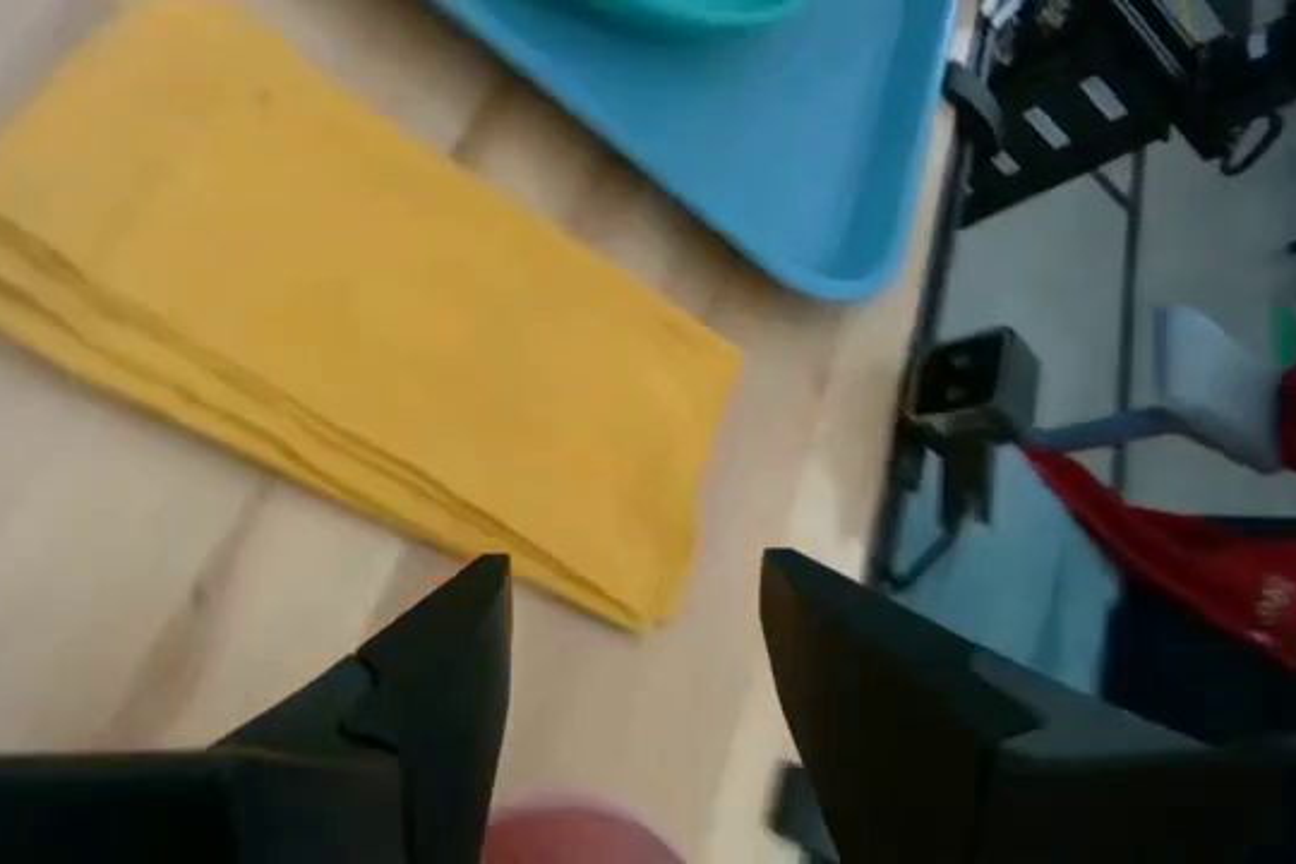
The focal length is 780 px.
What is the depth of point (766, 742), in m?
0.28
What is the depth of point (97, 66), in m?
0.20
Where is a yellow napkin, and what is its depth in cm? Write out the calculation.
Location: (234, 253)
Edges: (19, 113), (697, 499)
Apparent size = sqrt((697 - 19)^2 + (499 - 113)^2) = 780 px
Real size: about 22.6 cm
Depth = focal length * real size / apparent size = 780 * 22.6 / 780 = 22.6 cm
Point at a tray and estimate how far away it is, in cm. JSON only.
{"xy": [769, 118], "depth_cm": 36.0}
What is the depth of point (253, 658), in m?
0.20
